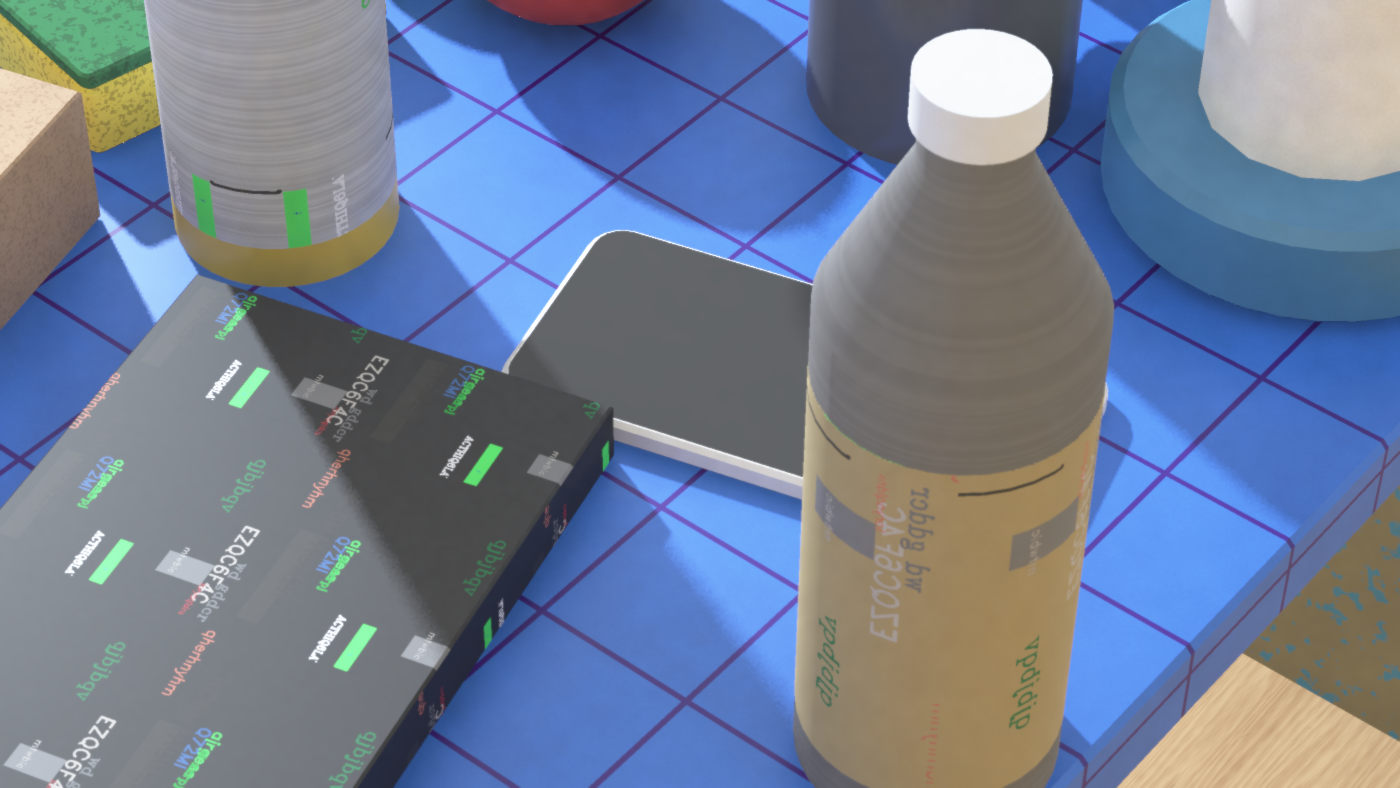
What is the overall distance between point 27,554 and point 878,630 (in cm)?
23.6

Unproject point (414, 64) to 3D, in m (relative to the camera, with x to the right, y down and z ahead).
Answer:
(-0.091, -0.105, 1.052)

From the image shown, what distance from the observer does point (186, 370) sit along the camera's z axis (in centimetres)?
92.1

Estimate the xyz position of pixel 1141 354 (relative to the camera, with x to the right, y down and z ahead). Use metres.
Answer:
(0.128, -0.011, 0.958)

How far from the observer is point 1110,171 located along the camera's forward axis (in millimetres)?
994

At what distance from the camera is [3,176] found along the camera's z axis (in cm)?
93.7

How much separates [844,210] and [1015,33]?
0.074m

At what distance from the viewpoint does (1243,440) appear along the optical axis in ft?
3.059

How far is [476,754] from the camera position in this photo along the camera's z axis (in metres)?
0.848

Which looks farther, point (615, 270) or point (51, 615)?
point (615, 270)

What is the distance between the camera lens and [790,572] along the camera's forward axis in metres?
0.895

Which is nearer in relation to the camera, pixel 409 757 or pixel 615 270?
pixel 409 757

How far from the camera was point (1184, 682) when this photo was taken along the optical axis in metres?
0.883

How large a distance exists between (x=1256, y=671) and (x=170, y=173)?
1238mm

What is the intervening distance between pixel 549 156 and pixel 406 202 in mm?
48

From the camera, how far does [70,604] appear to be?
857 mm

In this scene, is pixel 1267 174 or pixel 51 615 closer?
pixel 51 615
